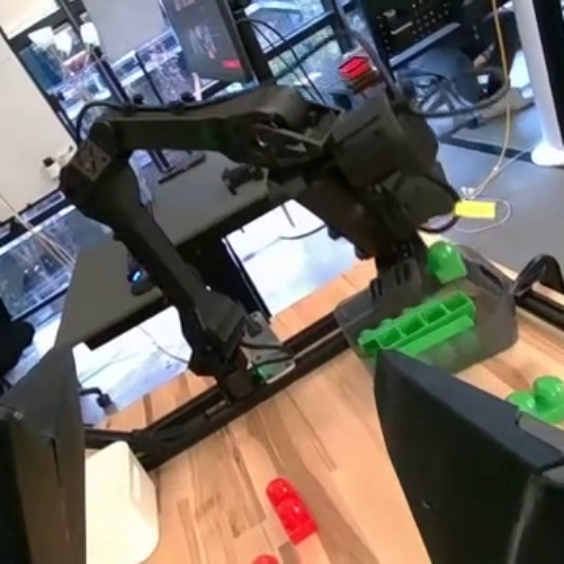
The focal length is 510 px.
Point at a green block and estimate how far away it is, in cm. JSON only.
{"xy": [444, 259], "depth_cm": 50.6}
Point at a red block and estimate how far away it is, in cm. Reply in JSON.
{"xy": [284, 498], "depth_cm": 55.8}
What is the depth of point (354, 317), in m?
0.663
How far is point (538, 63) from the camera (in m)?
2.236
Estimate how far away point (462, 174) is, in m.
2.695
